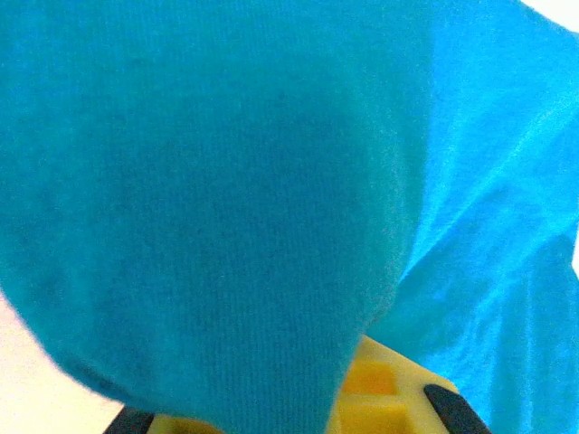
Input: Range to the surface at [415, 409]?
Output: Around 56 millimeters
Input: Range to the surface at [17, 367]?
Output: Around 255 millimeters
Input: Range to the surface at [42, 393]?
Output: Around 264 millimeters
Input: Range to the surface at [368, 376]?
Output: Around 70 millimeters
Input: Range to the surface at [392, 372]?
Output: Around 68 millimeters
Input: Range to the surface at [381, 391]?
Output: Around 65 millimeters
